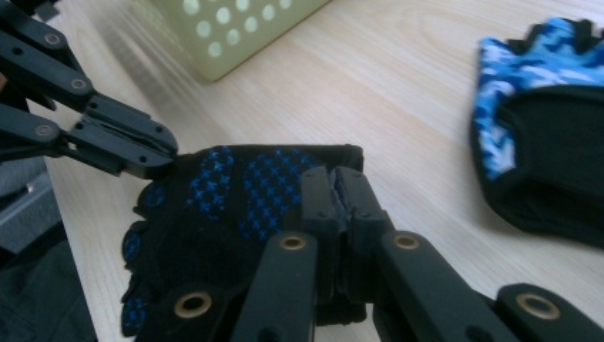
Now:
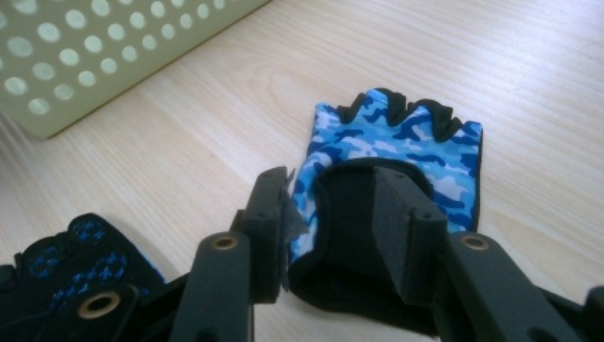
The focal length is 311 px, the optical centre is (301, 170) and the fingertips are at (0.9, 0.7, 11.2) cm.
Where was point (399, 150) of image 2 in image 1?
[593, 78]
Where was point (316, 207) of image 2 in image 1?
[508, 130]
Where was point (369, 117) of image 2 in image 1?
[551, 46]
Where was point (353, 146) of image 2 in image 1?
[536, 74]
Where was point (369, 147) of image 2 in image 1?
[555, 76]
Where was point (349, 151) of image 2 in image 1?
[532, 80]
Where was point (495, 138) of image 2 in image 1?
out of view
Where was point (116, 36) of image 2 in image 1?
out of view
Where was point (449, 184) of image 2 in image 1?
out of view
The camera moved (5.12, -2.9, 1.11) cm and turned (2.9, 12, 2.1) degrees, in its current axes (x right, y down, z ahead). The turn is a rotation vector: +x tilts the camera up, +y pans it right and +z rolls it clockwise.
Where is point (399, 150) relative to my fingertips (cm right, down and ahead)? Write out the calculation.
Same point in image 1: (593, 78)
Lens distortion: small
With the camera's turn undone = (593, 78) rotated by (-2.9, -12, -2.1) degrees = (484, 99)
Disparity in x = 484 - 399 = 85 px
Pixels from centre = 484 - 301 = 183 px
Depth = (focal length · move right - pixels from centre · move ahead) / disparity = (311 · 5.12 - 183 · 1.11) / 85 = (1592.32 - 203.13) / 85 = 1389.19 / 85 = 16.3 cm
Right of the camera = (x - centre x) · depth / focal length = (399 - 301) · 16.3 / 311 = 5.1 cm
Down from the camera = (y - centre y) · depth / focal length = (150 - 170) · 16.3 / 311 = -1.0 cm
From the fingertips = (right, down, depth) - fingertips = (5.1, -1.0, 16.3) - (0.9, 0.7, 11.2) = (4.2, -1.7, 5.1) cm
Would closing now pinch that exact spot? no
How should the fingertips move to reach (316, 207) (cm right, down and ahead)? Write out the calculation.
Same point in image 1: (508, 130)
Lens distortion: small
With the camera's turn undone = (508, 130) rotated by (-2.9, -12, -2.1) degrees = (423, 144)
Disparity in x = 423 - 316 = 107 px
Pixels from centre = 423 - 301 = 122 px
Depth = (focal length · move right - pixels from centre · move ahead) / disparity = (311 · 5.12 - 122 · 1.11) / 107 = (1592.32 - 135.42) / 107 = 1456.9 / 107 = 13.6 cm
Right of the camera = (x - centre x) · depth / focal length = (316 - 301) · 13.6 / 311 = 0.7 cm
Down from the camera = (y - centre y) · depth / focal length = (207 - 170) · 13.6 / 311 = 1.6 cm
From the fingertips = (right, down, depth) - fingertips = (0.7, 1.6, 13.6) - (0.9, 0.7, 11.2) = (-0.2, 0.9, 2.4) cm
Would closing now pinch that exact spot? no
